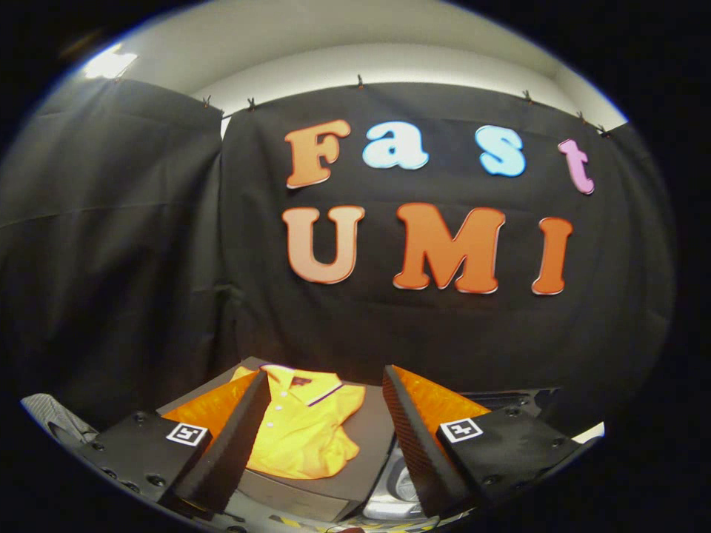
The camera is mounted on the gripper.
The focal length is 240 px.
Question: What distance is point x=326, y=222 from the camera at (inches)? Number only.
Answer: 38.8

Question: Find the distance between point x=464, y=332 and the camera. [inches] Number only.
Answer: 34.3

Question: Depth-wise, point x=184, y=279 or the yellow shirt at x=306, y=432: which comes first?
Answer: yellow shirt at x=306, y=432

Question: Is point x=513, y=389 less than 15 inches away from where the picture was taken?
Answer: no

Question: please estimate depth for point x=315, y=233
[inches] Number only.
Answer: 39.4

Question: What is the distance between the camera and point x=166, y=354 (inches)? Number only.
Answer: 30.4

